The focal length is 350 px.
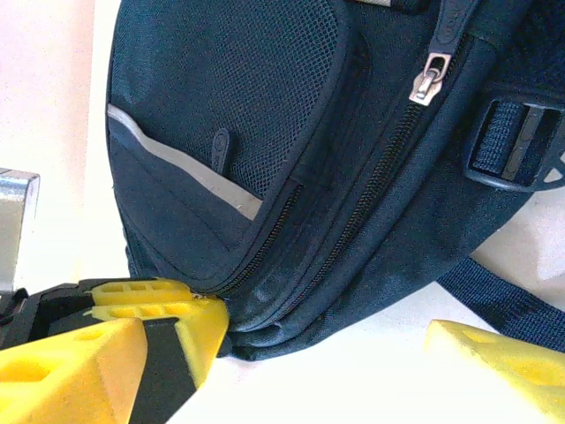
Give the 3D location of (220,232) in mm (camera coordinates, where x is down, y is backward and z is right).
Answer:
(10, -173, -30)

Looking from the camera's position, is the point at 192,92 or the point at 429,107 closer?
the point at 429,107

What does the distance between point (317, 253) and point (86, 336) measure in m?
0.10

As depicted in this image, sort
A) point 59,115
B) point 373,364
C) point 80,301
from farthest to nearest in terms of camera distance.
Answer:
point 59,115, point 373,364, point 80,301

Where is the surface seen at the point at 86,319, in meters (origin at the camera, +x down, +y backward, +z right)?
(0.044, -0.141, -0.080)

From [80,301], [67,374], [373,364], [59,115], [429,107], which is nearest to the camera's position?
[67,374]

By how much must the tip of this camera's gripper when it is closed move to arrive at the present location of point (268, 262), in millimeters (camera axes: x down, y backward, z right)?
(-10, -65, -7)

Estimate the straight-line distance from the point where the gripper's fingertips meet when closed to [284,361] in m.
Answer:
0.19

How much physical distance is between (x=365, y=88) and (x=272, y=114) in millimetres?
42

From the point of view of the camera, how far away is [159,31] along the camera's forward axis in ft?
0.76

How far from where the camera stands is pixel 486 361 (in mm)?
69

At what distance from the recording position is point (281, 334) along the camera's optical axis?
0.17 metres

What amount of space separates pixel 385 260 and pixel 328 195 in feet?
0.12

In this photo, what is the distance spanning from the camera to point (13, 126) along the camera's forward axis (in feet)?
1.73

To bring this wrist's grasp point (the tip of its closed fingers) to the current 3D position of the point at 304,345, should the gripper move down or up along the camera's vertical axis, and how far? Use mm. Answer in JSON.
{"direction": "down", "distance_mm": 34}

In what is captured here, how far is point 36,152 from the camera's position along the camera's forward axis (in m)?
0.55

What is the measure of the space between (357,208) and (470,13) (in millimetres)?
78

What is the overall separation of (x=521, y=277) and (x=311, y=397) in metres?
0.16

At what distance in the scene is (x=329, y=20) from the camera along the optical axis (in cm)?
13.5

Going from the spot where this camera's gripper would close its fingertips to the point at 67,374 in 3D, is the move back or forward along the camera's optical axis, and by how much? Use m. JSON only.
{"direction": "back", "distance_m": 0.030}

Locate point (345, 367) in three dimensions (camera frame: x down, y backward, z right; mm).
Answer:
(104, -230, 43)

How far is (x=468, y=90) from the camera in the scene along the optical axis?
0.12 meters

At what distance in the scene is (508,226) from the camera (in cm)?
16.7

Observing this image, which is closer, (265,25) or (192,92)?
(265,25)

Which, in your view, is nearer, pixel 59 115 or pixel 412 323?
pixel 412 323

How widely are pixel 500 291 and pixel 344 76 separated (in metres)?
0.13

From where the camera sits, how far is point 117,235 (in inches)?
19.07
